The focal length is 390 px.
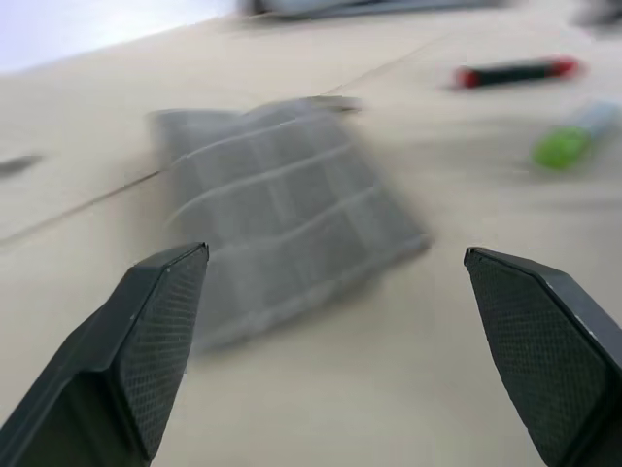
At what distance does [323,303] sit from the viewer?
0.585 ft

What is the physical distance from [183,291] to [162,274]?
12mm

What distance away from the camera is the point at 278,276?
0.180 metres

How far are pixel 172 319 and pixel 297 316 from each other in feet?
0.340

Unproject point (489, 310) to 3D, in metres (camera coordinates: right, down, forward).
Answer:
(0.043, 0.019, 0.092)

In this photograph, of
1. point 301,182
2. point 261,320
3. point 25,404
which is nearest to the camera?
point 25,404

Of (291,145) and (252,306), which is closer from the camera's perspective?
(252,306)

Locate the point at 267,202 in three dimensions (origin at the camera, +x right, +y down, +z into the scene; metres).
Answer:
(-0.024, -0.017, 0.212)

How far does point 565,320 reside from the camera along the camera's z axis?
0.065 meters

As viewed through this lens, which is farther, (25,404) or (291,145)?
(291,145)

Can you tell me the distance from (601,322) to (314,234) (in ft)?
0.474

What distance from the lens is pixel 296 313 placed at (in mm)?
173

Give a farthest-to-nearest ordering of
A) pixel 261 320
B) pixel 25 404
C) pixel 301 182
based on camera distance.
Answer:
pixel 301 182 → pixel 261 320 → pixel 25 404

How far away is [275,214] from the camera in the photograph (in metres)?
0.207

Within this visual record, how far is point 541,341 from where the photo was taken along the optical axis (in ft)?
0.231

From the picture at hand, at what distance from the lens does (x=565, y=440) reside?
0.065m

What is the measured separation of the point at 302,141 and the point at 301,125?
0.059 ft

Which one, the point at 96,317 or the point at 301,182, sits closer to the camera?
the point at 96,317

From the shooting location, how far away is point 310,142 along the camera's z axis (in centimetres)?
25.3

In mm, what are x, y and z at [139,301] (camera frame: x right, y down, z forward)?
(-29, 11, 65)

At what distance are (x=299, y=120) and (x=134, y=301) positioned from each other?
0.225m

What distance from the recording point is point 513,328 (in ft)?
0.262

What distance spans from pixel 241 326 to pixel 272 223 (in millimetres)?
61
